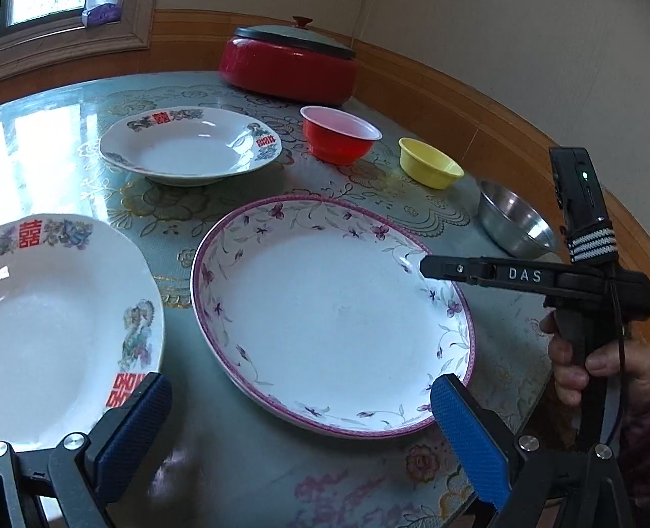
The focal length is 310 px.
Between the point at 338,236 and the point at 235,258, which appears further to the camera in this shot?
the point at 338,236

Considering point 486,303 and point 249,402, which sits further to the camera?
point 486,303

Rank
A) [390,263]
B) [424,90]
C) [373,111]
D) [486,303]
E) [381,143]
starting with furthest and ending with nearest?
[424,90]
[373,111]
[381,143]
[486,303]
[390,263]

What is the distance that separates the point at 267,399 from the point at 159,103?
1.778ft

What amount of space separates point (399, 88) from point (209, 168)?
147.3cm

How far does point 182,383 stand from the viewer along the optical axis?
0.155 metres

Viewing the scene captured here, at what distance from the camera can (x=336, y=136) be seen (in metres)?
0.368

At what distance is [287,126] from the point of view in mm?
488

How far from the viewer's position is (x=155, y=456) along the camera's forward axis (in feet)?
0.392

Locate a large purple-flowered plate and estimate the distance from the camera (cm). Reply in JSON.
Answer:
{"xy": [334, 315], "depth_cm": 21.9}

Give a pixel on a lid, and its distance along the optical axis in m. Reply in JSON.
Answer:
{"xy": [288, 33], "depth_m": 0.520}

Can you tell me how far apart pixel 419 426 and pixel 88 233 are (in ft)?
0.772

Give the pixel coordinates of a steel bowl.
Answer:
(516, 221)

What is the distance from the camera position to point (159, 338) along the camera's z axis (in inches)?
5.09

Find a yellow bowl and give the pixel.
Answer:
(430,163)

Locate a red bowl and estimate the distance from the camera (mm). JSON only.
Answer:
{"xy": [340, 134], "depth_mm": 364}

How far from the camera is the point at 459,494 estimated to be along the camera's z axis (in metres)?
0.149

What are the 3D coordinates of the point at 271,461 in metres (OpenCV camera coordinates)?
(-0.027, 0.106, 0.140)

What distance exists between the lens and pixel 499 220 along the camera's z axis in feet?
1.240

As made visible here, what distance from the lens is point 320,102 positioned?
2.068 feet

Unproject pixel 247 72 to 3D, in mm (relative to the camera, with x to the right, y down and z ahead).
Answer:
(-153, -405, 547)

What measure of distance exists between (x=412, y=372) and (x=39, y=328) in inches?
9.94

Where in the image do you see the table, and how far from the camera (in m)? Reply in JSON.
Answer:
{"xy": [253, 487], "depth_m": 0.127}
